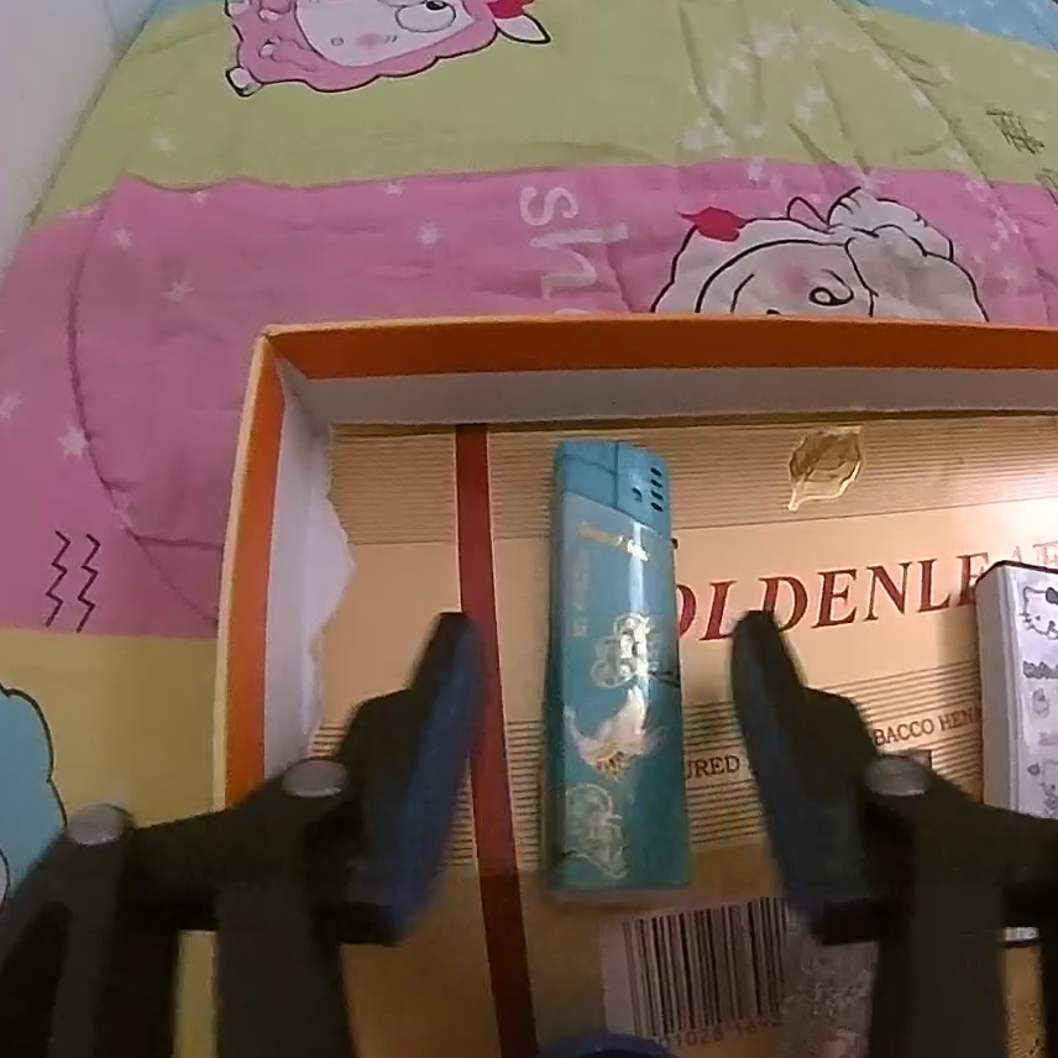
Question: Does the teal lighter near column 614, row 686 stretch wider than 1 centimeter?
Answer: yes

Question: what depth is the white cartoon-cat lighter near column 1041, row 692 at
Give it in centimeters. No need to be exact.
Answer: It's roughly 12 centimeters from the lens.

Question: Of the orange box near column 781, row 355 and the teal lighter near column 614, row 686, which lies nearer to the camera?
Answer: The teal lighter sits closer.

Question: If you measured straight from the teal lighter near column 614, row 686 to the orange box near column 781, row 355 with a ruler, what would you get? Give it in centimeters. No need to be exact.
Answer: Just about 7 centimeters.

